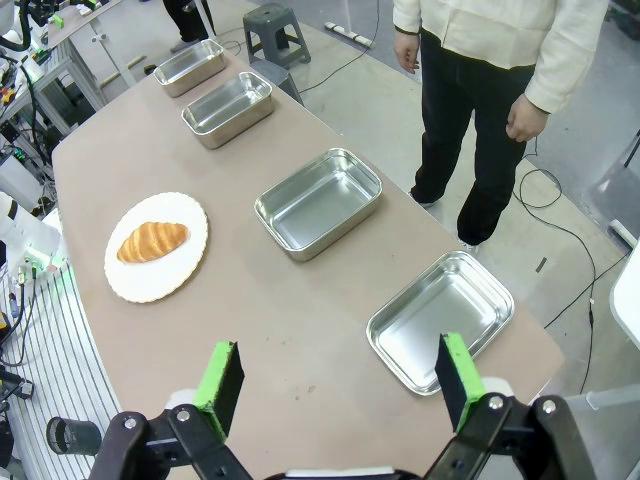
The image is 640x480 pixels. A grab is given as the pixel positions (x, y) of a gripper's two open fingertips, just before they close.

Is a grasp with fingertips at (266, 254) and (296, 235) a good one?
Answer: Yes

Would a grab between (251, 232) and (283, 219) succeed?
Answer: Yes

